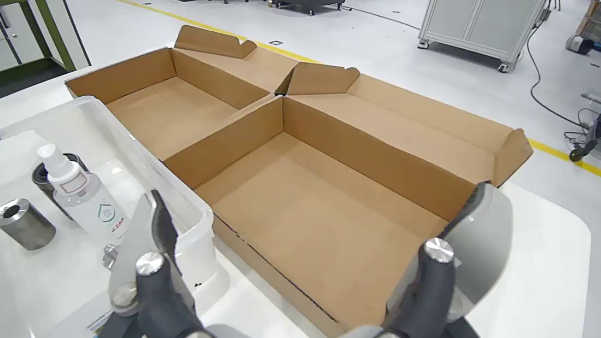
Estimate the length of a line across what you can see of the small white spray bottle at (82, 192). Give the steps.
Real size ≈ 4.3 cm
Opposite edges: (63, 210), (99, 178)
Apparent size = √((99 − 63)² + (210 − 178)²) = 48 px
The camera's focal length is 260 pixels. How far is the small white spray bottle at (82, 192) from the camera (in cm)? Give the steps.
Distance from the camera = focal length × real size ÷ apparent size = 260 × 4.3 ÷ 48 = 23.3 cm
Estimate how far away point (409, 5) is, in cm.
462.2
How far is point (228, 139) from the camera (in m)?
0.374
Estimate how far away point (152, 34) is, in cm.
262.8
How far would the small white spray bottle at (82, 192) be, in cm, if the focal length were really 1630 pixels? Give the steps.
Distance from the camera = focal length × real size ÷ apparent size = 1630 × 4.3 ÷ 48 = 146.0 cm
